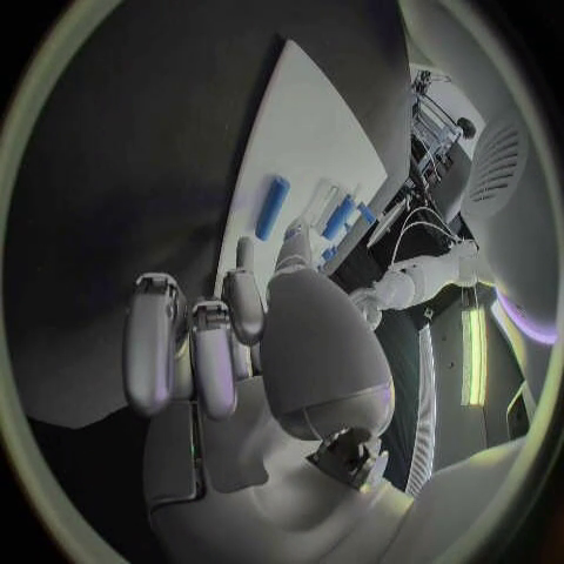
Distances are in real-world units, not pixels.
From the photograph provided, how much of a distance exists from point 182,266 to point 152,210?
0.176 ft

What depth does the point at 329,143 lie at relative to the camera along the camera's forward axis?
0.129 meters

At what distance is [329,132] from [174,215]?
14.2cm

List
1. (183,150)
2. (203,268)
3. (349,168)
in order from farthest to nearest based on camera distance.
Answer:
(349,168)
(203,268)
(183,150)

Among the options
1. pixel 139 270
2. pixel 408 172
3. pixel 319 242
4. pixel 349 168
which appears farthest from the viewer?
pixel 408 172

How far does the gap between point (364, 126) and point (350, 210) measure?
0.302 feet

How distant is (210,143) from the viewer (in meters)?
0.075

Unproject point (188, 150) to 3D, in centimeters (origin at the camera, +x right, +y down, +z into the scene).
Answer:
(-5.0, -5.9, 6.9)

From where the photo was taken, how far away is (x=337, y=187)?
17.0 centimetres

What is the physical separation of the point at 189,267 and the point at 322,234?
0.594 feet

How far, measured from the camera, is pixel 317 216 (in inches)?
7.72

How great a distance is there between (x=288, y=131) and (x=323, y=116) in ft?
0.122

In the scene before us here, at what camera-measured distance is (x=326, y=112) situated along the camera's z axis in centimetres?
9.9

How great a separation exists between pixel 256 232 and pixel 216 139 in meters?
0.079

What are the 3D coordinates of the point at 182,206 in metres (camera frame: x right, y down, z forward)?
(-0.064, -0.040, 0.090)

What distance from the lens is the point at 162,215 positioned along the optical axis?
0.083 m

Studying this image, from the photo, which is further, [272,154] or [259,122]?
[272,154]

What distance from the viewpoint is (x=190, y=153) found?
71mm

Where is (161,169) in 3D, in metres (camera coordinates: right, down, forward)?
(-0.064, -0.049, 0.065)

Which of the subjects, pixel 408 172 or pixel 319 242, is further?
pixel 408 172

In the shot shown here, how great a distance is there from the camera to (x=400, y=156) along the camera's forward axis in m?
0.278

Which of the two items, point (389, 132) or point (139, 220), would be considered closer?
point (139, 220)

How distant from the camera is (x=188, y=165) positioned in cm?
7.5
